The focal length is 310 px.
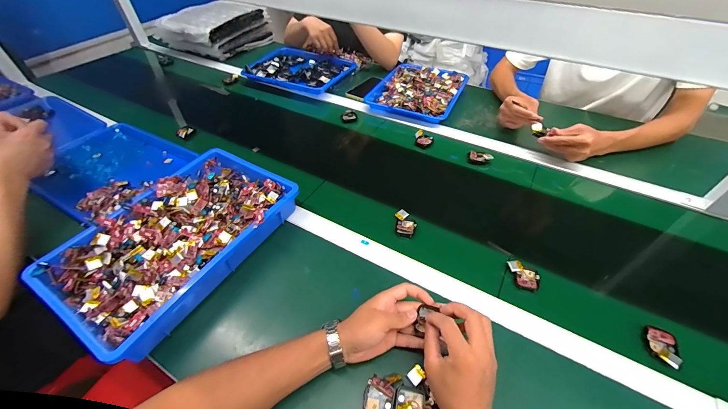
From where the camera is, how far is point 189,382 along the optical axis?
0.352 meters

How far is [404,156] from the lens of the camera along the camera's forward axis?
1.326 m

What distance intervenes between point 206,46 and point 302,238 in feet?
2.870

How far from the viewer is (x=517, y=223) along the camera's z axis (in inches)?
43.41

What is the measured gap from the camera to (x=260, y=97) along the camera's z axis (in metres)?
1.035

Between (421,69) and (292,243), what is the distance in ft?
2.425

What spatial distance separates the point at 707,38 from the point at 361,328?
1.316ft

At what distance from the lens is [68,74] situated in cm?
111.0

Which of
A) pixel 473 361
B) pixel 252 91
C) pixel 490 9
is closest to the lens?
pixel 490 9

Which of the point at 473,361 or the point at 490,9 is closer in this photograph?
the point at 490,9

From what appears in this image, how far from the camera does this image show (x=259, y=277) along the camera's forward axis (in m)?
0.527

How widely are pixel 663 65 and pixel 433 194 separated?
1.107m

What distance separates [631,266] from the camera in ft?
2.502

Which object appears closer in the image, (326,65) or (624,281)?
(624,281)

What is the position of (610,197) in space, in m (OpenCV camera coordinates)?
(0.810, -0.023, 1.005)

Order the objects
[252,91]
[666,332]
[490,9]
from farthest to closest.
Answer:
[252,91], [666,332], [490,9]

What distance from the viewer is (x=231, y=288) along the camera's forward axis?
51.3 centimetres

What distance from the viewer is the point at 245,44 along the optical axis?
115.4 centimetres

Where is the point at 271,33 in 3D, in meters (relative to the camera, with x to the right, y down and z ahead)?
(-0.374, -0.690, 1.232)

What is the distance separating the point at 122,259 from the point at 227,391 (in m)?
0.310

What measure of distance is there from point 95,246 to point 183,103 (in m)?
0.921

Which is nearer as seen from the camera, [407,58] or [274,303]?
[274,303]

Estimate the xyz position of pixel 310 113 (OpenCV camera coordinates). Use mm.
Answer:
(-174, -294, 990)
